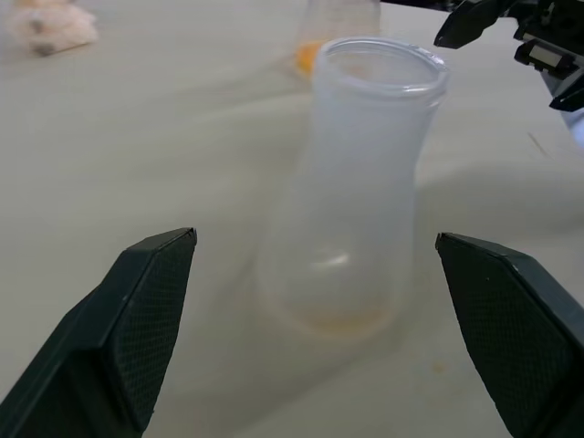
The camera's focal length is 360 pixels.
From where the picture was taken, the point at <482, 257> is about 80 mm away.
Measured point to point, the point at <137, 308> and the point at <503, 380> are 71 mm apart.
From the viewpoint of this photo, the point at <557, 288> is 66 mm away.
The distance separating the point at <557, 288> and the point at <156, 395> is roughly 79 mm.
